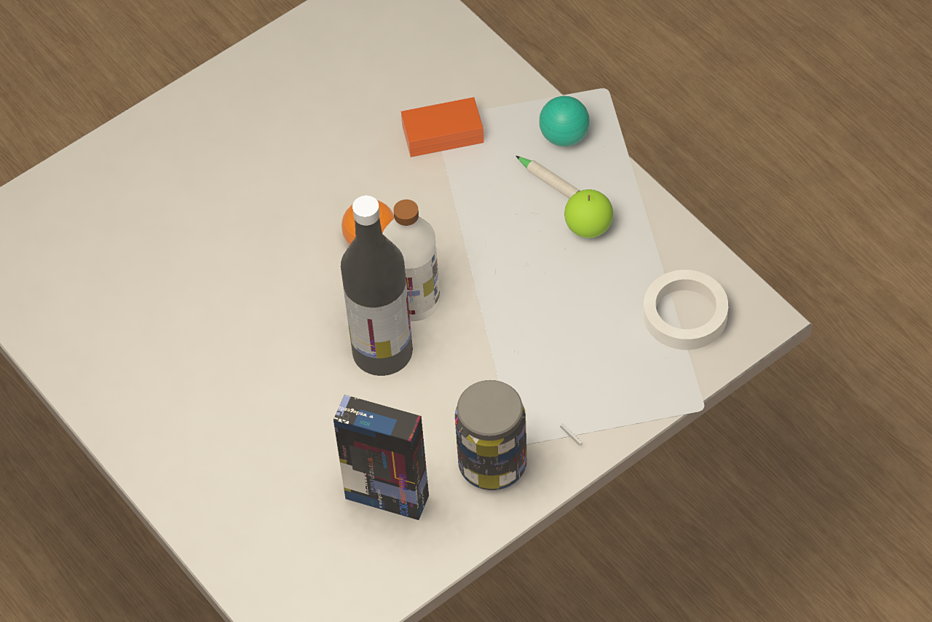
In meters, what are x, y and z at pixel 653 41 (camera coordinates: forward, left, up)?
(4.081, -0.317, 0.456)

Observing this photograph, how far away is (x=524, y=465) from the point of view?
2.90 metres

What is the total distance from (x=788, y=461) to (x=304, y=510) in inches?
38.62

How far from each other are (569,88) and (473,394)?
1.30 m

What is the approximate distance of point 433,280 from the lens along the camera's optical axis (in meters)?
3.00

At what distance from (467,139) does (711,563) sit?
0.77 metres

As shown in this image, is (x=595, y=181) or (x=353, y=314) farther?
(x=595, y=181)

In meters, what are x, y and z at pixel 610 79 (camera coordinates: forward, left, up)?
(4.038, -0.241, 0.387)

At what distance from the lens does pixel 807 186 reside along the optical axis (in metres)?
3.90

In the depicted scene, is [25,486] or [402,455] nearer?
[402,455]

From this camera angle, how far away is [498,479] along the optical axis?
9.442ft

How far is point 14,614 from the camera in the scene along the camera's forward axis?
351.1cm

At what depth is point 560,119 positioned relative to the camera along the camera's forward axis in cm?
314.4

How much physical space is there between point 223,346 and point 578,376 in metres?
0.45

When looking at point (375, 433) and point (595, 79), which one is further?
point (595, 79)

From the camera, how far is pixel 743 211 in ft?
12.71

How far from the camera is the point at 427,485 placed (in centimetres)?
287.8
